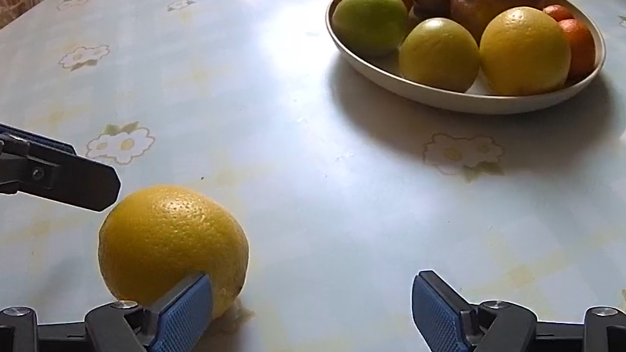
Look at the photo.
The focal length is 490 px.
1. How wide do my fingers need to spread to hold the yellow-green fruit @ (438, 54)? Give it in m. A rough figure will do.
That'd be about 0.05 m.
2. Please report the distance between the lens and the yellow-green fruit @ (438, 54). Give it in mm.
It's roughly 263 mm from the lens.
